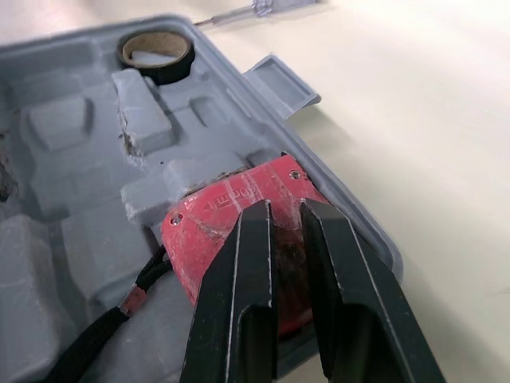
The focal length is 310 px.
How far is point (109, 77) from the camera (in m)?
0.168
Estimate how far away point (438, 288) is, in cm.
10.6
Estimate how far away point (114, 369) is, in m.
0.087
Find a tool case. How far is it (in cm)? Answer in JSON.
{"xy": [92, 175], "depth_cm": 12.8}
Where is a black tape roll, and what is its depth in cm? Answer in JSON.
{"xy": [170, 43], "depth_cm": 17.7}
